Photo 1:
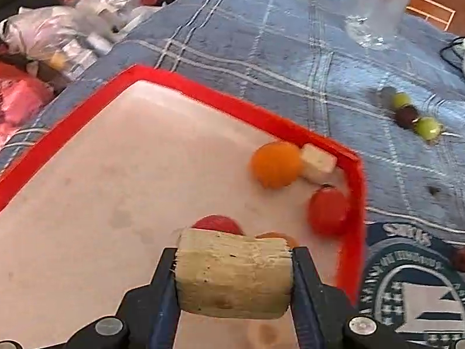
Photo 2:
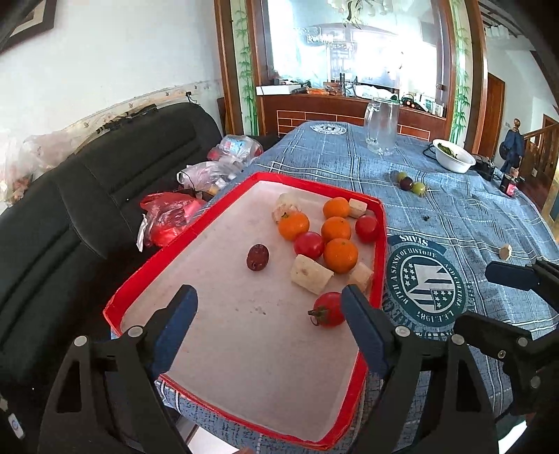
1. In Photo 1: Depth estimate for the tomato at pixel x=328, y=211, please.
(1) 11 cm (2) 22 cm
2
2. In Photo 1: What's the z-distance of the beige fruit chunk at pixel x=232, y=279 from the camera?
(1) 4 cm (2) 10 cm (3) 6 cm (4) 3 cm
2
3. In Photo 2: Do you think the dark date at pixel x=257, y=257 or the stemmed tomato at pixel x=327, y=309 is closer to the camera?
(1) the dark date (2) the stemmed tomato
2
